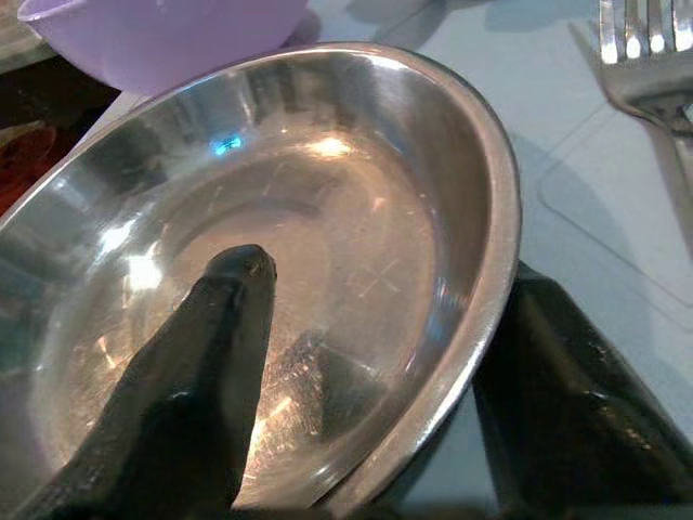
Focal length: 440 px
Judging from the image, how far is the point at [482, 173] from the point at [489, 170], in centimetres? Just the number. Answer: 0.4
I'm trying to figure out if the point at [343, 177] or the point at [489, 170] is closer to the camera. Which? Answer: point at [489, 170]
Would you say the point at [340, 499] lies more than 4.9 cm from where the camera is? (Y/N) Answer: Y
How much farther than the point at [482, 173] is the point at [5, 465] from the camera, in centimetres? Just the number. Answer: 2.9
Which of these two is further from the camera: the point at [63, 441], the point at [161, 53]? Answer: point at [161, 53]
